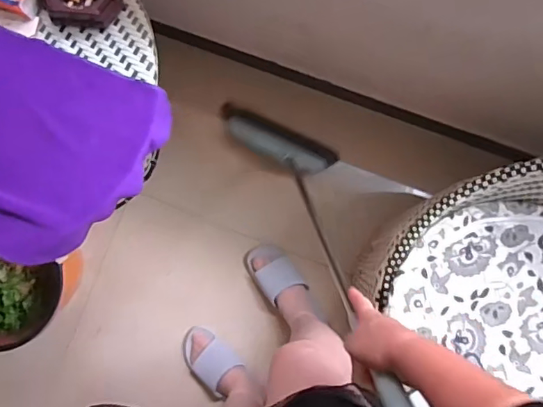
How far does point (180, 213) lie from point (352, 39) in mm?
672

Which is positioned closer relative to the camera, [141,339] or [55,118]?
[55,118]

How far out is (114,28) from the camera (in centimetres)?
74.1

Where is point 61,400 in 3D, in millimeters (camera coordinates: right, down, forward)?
(-561, 519, 1304)

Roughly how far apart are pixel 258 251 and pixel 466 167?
60.1 cm

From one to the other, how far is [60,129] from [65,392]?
2.869 ft

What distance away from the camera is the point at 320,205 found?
1658 mm

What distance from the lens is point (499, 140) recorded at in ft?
4.133

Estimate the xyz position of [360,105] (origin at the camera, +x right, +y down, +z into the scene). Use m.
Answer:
(0.232, -0.267, 1.337)

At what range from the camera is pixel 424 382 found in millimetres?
492

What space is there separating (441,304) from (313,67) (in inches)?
24.31

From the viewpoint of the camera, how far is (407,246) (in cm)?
95.8

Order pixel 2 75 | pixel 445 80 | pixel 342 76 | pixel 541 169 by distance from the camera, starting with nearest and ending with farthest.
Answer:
pixel 2 75 < pixel 541 169 < pixel 445 80 < pixel 342 76

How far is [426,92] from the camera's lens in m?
1.184

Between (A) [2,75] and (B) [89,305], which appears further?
(B) [89,305]

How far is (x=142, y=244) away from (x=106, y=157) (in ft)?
2.165

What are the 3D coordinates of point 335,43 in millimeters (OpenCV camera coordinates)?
(141, -363, 1098)

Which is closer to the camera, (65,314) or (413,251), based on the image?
(413,251)

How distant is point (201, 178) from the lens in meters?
1.395

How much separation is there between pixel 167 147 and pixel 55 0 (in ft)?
2.206

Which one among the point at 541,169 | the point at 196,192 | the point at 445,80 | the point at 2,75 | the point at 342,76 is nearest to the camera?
the point at 2,75

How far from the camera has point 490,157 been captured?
1345 mm

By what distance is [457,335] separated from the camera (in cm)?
97.6
